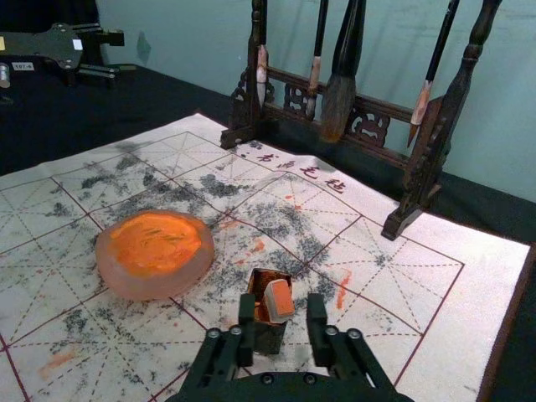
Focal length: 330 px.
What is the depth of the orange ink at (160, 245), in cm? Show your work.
Real span ≈ 7.7 cm
Endpoints: (110, 245), (201, 245)
Apparent span = 201 - 110 = 91 px
Distance from the camera = focal length × real span / apparent span = 330 × 7.7 / 91 = 27.9 cm
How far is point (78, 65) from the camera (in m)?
0.34
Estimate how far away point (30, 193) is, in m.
0.35
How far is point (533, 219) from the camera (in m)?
0.34
